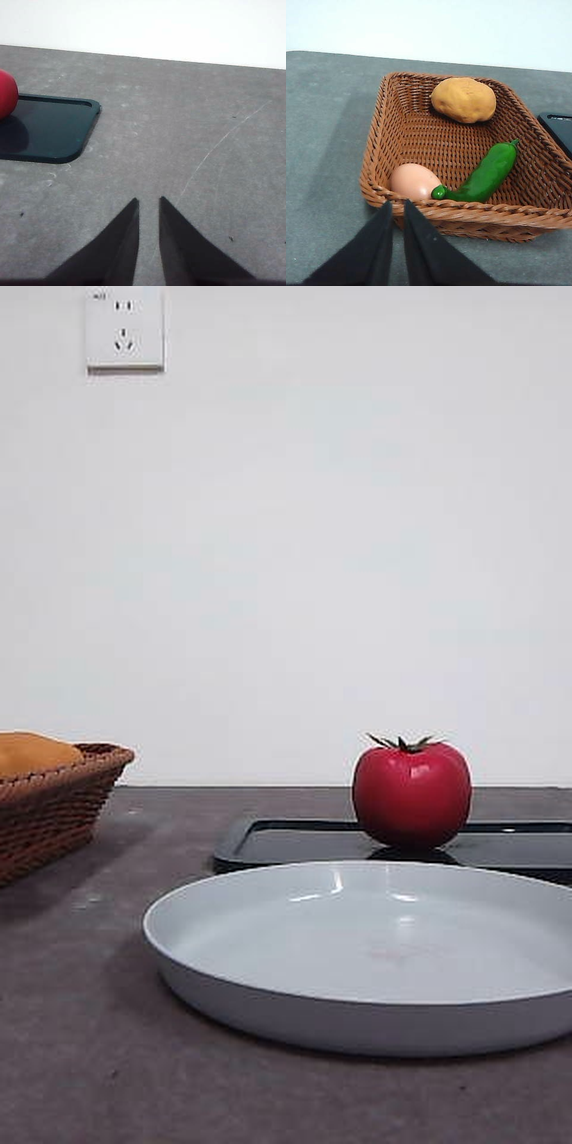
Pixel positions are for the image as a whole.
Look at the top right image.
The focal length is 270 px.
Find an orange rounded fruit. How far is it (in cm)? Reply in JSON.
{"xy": [463, 100], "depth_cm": 37.5}
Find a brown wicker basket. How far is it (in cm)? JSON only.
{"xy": [381, 137], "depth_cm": 27.5}
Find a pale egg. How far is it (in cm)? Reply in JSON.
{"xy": [413, 181], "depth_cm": 24.4}
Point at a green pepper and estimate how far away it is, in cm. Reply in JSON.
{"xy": [484, 175], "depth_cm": 27.3}
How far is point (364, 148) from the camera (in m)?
0.360
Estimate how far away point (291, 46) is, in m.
0.698
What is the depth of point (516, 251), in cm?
24.5
